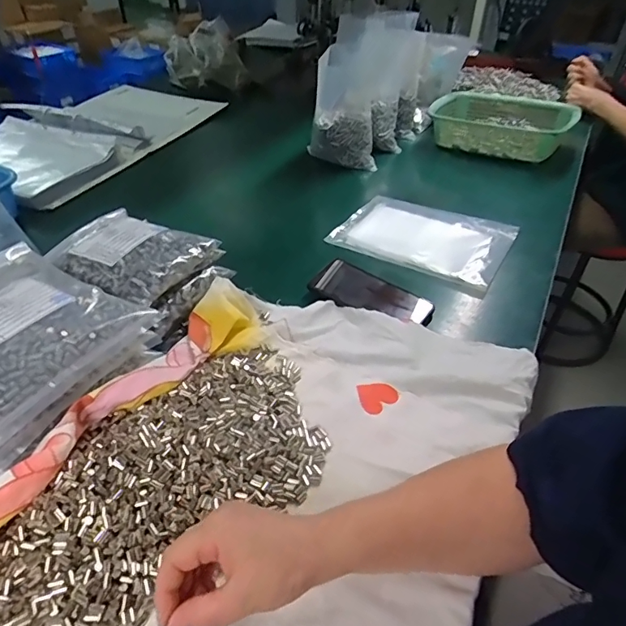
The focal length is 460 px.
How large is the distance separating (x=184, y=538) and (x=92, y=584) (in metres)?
0.115

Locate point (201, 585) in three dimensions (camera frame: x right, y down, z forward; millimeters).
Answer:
(-77, 188, 320)

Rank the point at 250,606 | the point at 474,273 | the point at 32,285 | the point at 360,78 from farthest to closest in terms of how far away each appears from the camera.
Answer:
the point at 360,78, the point at 474,273, the point at 32,285, the point at 250,606

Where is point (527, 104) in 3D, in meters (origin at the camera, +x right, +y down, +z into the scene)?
(0.467, -0.454, 1.005)

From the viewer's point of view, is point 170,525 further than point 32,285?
No

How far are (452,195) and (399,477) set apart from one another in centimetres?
78.1

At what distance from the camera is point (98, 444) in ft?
1.388

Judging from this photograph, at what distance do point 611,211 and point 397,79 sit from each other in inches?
24.95

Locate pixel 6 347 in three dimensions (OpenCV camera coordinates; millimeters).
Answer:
(-271, 31, 409)

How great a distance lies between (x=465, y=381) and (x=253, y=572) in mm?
313

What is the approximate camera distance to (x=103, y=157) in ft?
2.990

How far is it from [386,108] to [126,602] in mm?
958

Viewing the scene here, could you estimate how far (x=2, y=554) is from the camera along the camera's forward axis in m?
0.365

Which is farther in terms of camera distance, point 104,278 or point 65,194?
point 65,194

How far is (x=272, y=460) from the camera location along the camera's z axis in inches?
17.20

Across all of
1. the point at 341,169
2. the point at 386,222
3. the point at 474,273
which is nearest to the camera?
the point at 474,273

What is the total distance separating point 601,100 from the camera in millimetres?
1056

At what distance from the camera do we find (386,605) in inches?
13.84

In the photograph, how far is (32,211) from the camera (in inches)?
32.35

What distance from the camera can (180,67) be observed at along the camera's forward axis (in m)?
1.347

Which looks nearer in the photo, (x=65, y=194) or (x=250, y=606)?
(x=250, y=606)

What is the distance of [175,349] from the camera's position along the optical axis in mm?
519

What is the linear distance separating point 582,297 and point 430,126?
0.954 meters
